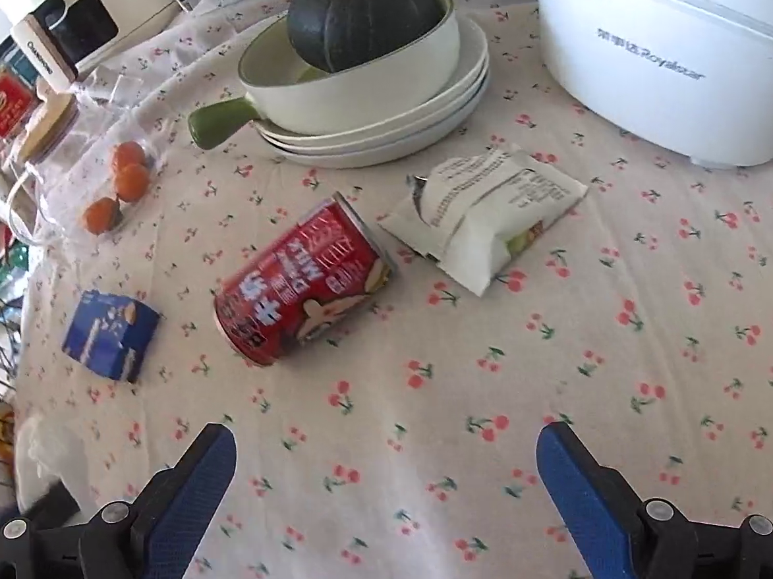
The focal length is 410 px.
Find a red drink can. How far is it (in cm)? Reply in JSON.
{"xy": [324, 267], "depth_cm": 17.7}
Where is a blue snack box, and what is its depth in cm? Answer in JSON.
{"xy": [112, 330], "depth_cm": 23.6}
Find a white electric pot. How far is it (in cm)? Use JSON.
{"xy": [657, 53], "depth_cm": 14.4}
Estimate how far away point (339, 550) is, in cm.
17.1
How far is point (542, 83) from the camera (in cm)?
25.7
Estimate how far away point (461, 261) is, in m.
0.194
